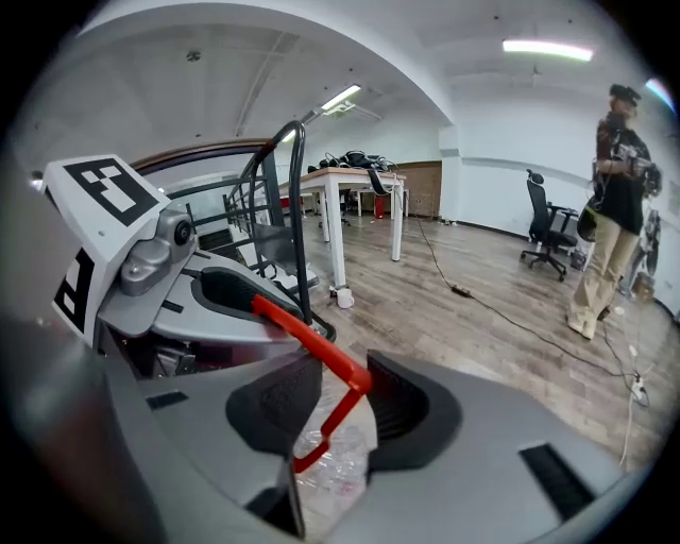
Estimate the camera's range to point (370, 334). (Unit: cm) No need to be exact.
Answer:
Maybe 75 cm.
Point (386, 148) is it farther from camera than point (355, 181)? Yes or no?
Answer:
yes
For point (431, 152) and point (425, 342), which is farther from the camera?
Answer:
Point (431, 152).
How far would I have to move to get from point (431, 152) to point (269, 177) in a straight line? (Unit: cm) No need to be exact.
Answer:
389 cm
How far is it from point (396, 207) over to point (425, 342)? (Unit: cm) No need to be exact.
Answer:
Around 105 cm, point to point.
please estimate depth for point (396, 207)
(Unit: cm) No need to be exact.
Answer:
It's about 125 cm away.
